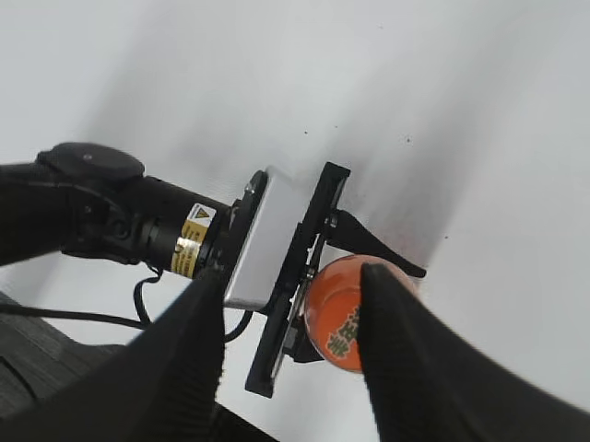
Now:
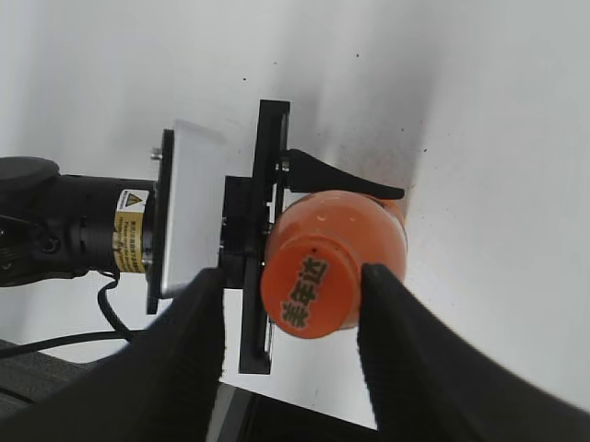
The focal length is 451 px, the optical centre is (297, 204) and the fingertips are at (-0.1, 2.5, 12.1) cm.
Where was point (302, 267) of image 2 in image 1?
[353, 312]
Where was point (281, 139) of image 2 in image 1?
[334, 198]
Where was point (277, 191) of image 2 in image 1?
[318, 241]
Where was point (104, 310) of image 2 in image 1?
[137, 301]
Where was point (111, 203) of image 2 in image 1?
[184, 211]
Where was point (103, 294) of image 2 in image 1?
[141, 286]
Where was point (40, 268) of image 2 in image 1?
[102, 248]
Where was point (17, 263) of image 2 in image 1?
[87, 239]
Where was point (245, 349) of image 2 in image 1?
[255, 369]
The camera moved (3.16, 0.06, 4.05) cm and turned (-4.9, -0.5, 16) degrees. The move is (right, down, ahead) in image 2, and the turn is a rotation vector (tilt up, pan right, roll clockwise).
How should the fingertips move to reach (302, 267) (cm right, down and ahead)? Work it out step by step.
In image 1: (353, 312)
Lens distortion: small
With the camera's turn undone = (353, 312) rotated by (4.9, 0.5, -16) degrees = (378, 253)
Shift in x = 378 - 302 = 76 px
Pixels from centre = 378 - 297 = 81 px
Depth = (focal length × move right - pixels from centre × move ahead) / shift = (451 × 3.16 - 81 × 4.05) / 76 = (1425.16 - 328.05) / 76 = 1097.11 / 76 = 14.4 cm
Right of the camera = (x - centre x) × depth / focal length = (302 - 297) × 14.4 / 451 = 0.2 cm
Down from the camera = (y - centre y) × depth / focal length = (267 - 204) × 14.4 / 451 = 2.0 cm
From the fingertips = (right, down, depth) - fingertips = (0.2, 2.0, 14.4) - (-0.1, 2.5, 12.1) = (0.3, -0.5, 2.3) cm
Between the fingers? no
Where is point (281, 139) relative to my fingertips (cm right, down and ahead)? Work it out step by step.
In image 1: (334, 198)
Lens distortion: small
With the camera's turn undone = (334, 198) rotated by (4.9, 0.5, -16) degrees = (330, 149)
Shift in x = 330 - 281 = 49 px
Pixels from centre = 330 - 297 = 33 px
Depth = (focal length × move right - pixels from centre × move ahead) / shift = (451 × 3.16 - 33 × 4.05) / 49 = (1425.16 - 133.65) / 49 = 1291.51 / 49 = 26.4 cm
Right of the camera = (x - centre x) × depth / focal length = (281 - 297) × 26.4 / 451 = -0.9 cm
Down from the camera = (y - centre y) × depth / focal length = (139 - 204) × 26.4 / 451 = -3.8 cm
From the fingertips = (right, down, depth) - fingertips = (-0.9, -3.8, 26.4) - (-0.1, 2.5, 12.1) = (-0.8, -6.3, 14.3) cm
Between the fingers? no
